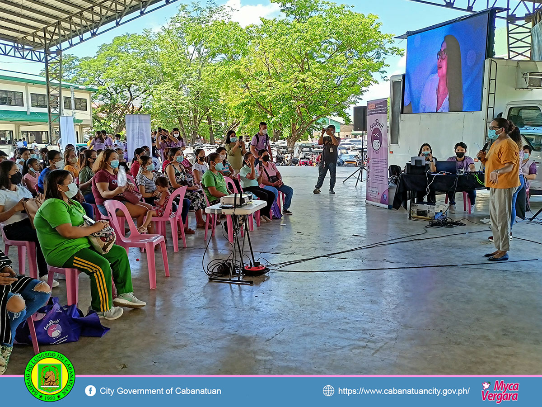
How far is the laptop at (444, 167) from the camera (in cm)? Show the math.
Edge pixels: (435, 166), (456, 166)
True size ≈ 33.9 cm
Size in pixels = 456 − 435 = 21 px
Focal length ≈ 500 px
Depth = focal length × true size / size in pixels = 500 × 33.9 / 21 = 807.1 cm
